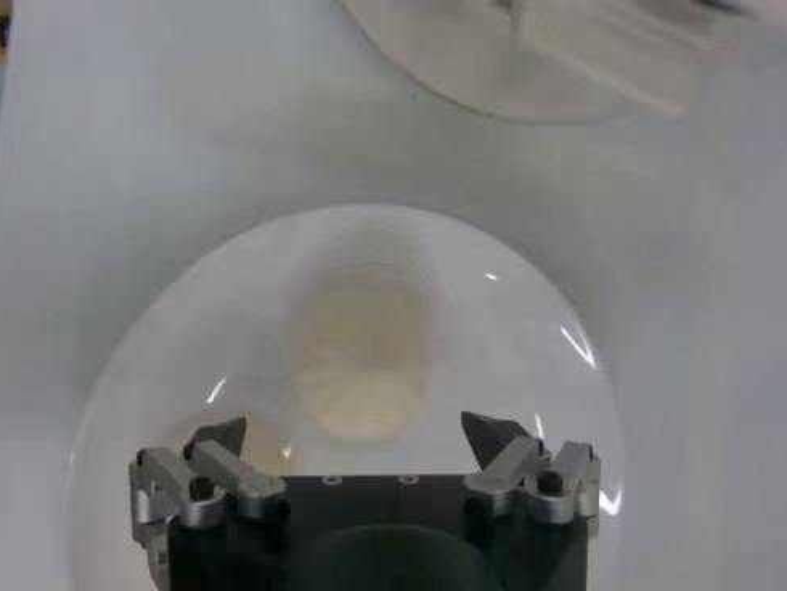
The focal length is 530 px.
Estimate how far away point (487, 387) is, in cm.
32.3
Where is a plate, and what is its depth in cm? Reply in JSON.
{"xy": [169, 370], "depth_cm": 27.2}
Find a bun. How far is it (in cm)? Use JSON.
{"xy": [362, 362], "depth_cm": 30.3}
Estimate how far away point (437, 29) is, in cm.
30.7
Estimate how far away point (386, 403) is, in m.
0.308
